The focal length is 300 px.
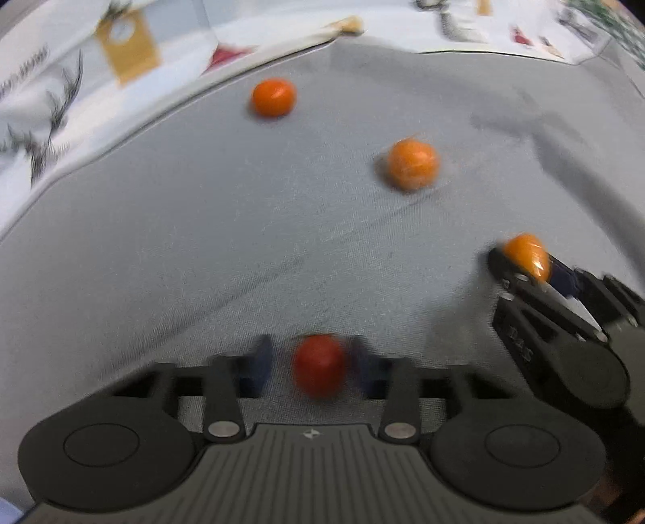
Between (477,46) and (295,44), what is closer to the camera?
(295,44)

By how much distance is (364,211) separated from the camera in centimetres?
19.8

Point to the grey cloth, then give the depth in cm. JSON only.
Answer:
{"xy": [201, 242], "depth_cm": 18.7}

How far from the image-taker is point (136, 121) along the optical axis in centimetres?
23.4

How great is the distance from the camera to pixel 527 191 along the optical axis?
0.209m

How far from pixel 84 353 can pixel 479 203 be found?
0.308m

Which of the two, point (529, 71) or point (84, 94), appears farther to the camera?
point (529, 71)

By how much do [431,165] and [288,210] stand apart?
10.6cm

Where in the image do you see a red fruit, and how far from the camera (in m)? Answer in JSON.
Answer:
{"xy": [319, 364], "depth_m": 0.133}

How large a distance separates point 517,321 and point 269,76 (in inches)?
11.41

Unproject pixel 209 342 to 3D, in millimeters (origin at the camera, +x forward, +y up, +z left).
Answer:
(161, -42, 60)

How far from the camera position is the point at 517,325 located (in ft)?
0.374

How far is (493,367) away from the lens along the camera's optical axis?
0.154 m

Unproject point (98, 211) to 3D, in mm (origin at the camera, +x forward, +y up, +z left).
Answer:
(197, 48, 177)

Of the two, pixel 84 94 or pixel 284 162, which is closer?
pixel 284 162

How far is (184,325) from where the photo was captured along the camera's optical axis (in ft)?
0.540

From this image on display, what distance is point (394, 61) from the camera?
0.254 m

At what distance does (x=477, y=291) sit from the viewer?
0.573ft

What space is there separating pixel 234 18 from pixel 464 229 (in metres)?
0.363
